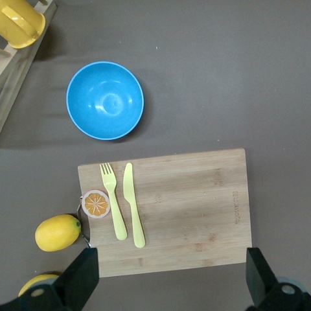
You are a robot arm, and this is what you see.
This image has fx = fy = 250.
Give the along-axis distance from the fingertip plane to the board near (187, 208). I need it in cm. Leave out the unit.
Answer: 33.3
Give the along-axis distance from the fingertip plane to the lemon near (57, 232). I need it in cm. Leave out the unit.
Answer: 28.8
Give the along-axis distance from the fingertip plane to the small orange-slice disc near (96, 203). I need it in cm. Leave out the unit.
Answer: 32.5
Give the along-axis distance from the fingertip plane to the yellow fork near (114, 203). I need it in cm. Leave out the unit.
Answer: 32.4
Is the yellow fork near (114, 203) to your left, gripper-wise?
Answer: Yes
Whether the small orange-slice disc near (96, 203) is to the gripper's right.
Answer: No
